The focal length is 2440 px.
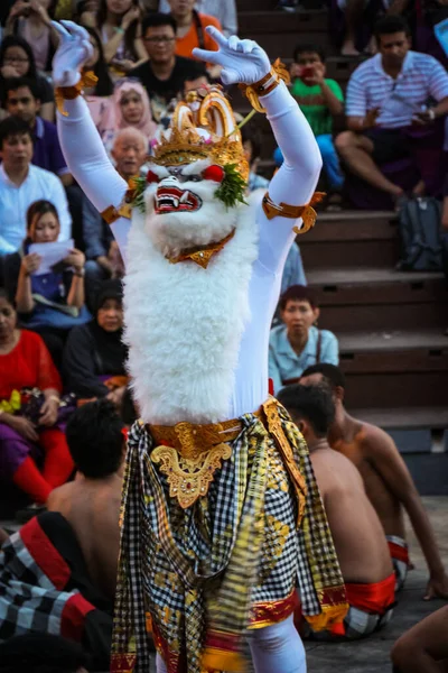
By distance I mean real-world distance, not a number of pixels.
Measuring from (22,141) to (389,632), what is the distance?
659 centimetres

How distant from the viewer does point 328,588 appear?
8.01 m

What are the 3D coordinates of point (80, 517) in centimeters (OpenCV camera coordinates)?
(-57, 72, 974)

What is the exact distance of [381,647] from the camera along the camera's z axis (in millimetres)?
9789

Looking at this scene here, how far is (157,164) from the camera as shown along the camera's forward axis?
7703 mm

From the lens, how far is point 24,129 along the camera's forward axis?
1577 cm

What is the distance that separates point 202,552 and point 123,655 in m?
0.68

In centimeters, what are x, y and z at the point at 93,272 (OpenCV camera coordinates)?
(-85, -42, 1588)

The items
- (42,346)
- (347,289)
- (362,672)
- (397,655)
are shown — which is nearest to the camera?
(397,655)

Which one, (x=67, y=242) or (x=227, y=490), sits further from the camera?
(x=67, y=242)

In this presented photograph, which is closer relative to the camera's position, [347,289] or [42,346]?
[42,346]

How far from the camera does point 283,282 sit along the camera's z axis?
54.1ft

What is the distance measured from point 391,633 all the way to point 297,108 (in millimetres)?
3422

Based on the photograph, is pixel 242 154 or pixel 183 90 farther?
pixel 183 90

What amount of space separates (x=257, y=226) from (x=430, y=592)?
3.43m

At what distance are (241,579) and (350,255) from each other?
36.6ft

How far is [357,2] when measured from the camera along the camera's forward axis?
66.4 feet

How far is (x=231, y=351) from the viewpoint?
7418 mm

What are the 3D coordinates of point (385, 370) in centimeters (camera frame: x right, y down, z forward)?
(109, 23, 1644)

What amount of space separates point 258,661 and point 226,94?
1962 millimetres

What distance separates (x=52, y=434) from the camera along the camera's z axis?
45.8 ft

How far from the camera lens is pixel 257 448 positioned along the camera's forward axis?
7.47m

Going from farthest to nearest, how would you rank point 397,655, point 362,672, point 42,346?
point 42,346, point 362,672, point 397,655
